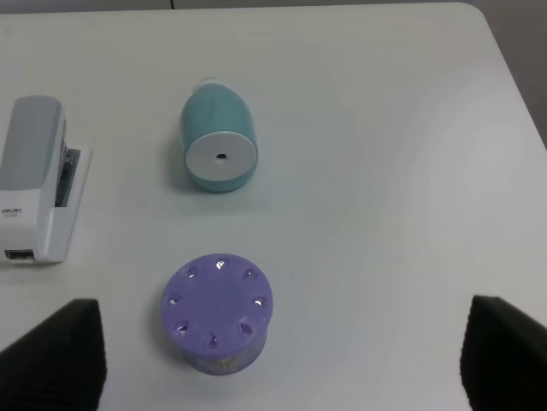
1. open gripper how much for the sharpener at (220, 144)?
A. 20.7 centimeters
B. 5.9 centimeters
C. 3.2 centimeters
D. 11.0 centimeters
B. 5.9 centimeters
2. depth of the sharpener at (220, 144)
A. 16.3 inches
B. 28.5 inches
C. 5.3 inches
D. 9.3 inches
A. 16.3 inches
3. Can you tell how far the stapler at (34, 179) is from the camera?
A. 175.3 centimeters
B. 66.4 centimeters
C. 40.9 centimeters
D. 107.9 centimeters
C. 40.9 centimeters
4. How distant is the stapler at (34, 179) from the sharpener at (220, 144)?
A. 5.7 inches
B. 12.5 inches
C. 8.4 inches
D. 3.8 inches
A. 5.7 inches
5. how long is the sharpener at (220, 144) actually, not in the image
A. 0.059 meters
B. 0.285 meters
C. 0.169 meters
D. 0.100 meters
D. 0.100 meters
